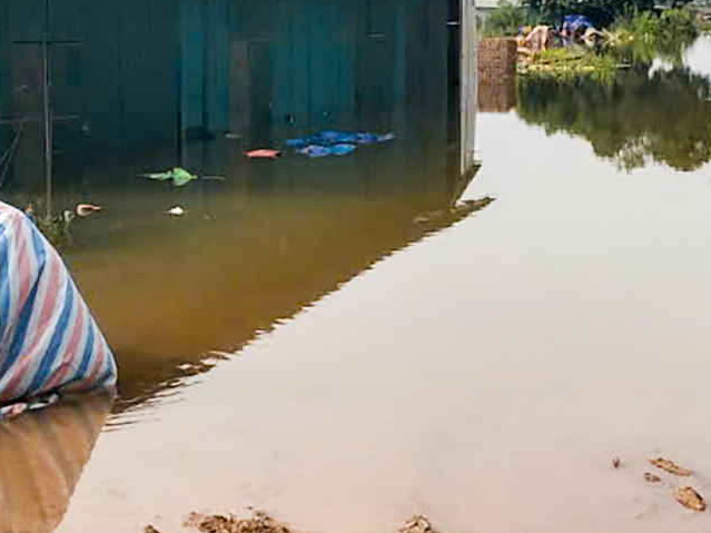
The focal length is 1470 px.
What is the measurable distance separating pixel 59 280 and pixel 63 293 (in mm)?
92

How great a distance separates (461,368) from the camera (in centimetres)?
980

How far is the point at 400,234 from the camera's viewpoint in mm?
15288

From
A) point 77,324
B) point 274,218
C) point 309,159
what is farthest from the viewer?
point 309,159

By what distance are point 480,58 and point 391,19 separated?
13.9 m

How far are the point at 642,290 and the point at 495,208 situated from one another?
5138 millimetres

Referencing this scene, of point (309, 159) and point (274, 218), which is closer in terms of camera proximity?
point (274, 218)

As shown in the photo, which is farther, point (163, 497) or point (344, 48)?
point (344, 48)

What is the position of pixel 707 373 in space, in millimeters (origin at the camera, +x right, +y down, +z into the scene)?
(2343, 711, 9757)

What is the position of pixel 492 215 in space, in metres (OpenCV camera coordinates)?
(1.56, -0.58, 16.67)

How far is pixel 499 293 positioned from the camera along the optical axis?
1216cm

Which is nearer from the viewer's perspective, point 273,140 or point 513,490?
point 513,490

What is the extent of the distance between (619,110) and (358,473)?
25.1 m

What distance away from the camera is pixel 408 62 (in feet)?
98.6

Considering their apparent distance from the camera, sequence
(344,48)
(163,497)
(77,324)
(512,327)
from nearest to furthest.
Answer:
(163,497), (77,324), (512,327), (344,48)

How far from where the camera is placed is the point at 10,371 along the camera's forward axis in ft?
27.2

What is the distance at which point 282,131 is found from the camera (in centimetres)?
2322

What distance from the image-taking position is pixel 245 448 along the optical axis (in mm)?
8099

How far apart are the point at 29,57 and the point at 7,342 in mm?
9308

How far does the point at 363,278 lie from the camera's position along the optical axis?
13.0 metres

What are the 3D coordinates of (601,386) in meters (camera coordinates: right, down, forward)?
(1.57, 0.76, 9.35)

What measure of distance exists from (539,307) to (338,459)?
399 cm

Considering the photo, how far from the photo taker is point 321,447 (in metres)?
8.15
